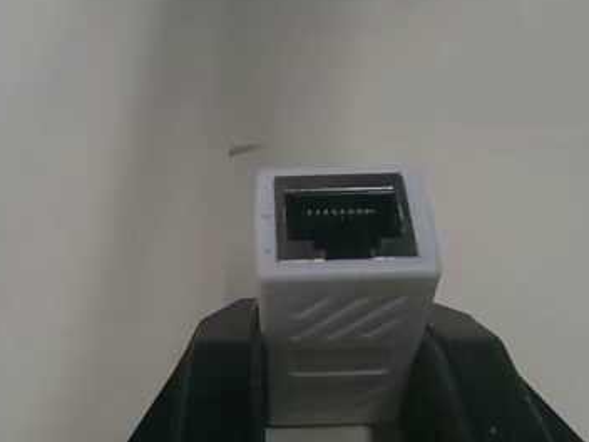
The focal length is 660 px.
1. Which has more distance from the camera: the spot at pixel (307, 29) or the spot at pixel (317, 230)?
the spot at pixel (307, 29)
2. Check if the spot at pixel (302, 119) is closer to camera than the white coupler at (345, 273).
no
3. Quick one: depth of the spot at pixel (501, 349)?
3.0 inches
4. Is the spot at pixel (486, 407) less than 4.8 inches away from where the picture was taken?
yes
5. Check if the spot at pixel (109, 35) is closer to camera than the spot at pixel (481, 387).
no
